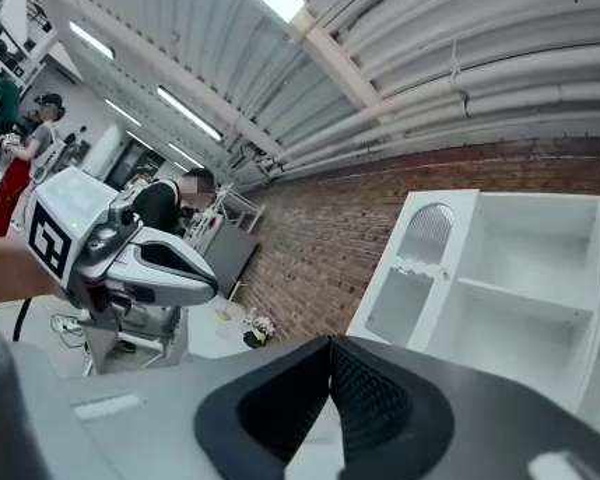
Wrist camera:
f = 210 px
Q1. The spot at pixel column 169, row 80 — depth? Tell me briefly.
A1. 2.574 m or so.

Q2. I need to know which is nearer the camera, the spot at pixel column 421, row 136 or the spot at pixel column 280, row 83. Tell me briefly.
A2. The spot at pixel column 421, row 136, it seems.

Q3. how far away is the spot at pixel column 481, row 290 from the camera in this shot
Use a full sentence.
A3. The spot at pixel column 481, row 290 sits about 0.501 m away.

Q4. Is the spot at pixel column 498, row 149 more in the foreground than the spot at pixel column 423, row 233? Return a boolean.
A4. false

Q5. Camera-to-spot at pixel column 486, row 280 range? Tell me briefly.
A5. The depth is 0.633 m.

